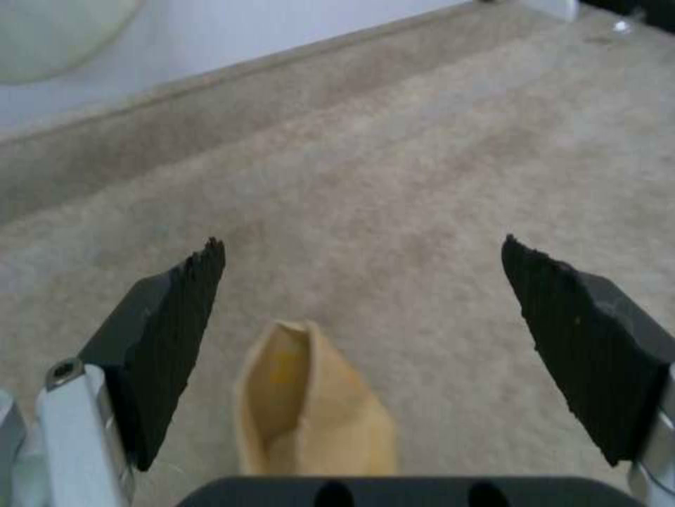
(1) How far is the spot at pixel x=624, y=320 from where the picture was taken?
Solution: 3.1 in
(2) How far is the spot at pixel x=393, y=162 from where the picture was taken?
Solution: 17.2 in
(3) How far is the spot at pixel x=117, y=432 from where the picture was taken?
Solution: 2.9 in
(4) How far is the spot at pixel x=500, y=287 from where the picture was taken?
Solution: 12.9 in
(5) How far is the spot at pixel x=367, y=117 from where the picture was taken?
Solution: 19.5 in
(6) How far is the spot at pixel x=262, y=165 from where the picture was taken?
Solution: 16.8 in
